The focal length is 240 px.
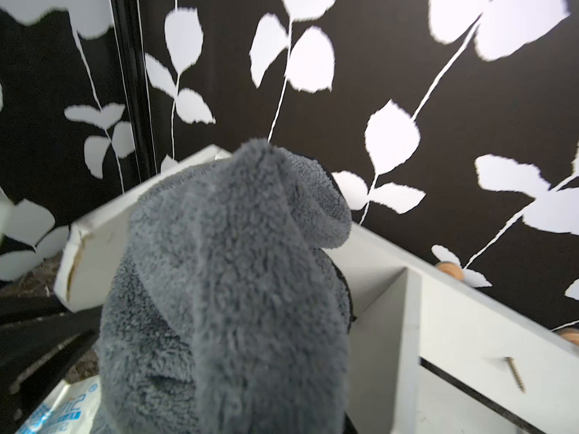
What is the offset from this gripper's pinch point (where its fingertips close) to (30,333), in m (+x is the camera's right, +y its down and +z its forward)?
(-0.142, 0.007, 0.031)

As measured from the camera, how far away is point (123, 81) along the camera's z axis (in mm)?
476

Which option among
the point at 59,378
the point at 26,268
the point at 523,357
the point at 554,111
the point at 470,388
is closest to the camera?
the point at 59,378

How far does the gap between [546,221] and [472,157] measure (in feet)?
0.43

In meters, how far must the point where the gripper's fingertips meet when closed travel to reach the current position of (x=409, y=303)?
0.10

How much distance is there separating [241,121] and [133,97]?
0.814 ft

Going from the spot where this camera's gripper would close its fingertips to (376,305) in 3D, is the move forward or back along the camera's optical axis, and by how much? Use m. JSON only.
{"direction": "forward", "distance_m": 0.111}

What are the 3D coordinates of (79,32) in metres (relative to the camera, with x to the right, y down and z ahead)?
(-0.338, -0.276, 0.378)

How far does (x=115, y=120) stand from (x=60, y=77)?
0.12 meters

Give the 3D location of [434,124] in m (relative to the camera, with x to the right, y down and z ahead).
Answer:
(0.194, -0.115, 0.341)

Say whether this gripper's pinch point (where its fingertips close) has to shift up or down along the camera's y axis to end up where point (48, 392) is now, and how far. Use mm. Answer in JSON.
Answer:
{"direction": "down", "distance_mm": 45}

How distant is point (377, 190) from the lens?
422 mm

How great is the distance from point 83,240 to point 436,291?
9.49 inches

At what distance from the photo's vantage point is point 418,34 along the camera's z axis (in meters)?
0.30

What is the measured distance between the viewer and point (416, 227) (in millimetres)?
430

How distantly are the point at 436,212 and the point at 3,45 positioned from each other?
655 millimetres

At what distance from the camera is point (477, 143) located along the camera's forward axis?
1.094ft

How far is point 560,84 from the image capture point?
0.28m

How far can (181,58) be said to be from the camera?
0.43 m

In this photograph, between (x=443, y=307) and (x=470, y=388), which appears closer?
(x=443, y=307)

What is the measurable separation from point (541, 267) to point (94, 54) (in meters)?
0.80

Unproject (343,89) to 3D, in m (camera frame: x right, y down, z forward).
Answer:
(0.077, -0.171, 0.359)

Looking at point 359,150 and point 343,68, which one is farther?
point 359,150

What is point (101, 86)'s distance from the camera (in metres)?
0.44

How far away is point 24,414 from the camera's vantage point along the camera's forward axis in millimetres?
125

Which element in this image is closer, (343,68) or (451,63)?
(451,63)

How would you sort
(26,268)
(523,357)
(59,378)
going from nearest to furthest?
(59,378)
(523,357)
(26,268)
